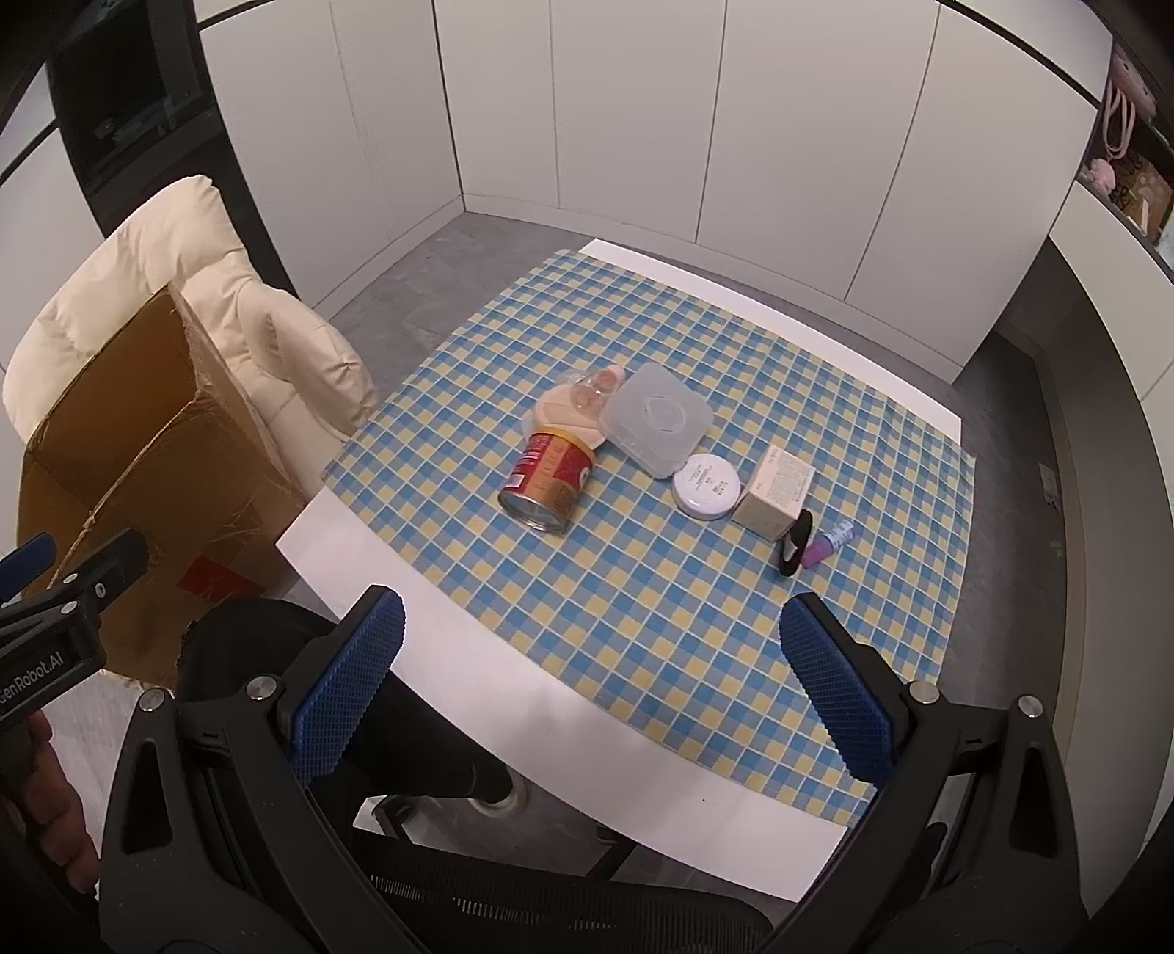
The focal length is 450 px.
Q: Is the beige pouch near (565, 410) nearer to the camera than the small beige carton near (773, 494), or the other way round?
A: The small beige carton is closest.
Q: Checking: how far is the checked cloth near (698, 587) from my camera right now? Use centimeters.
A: I'd say 33.3 cm.
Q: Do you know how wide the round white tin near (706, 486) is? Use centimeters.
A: Looks like 5.4 cm.
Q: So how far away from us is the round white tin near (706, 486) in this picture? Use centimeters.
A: I'd estimate 35.9 cm.
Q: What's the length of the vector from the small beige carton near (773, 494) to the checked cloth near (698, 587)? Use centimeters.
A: Roughly 9.2 cm.
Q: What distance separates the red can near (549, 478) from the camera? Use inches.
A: About 12.8 in from the camera.
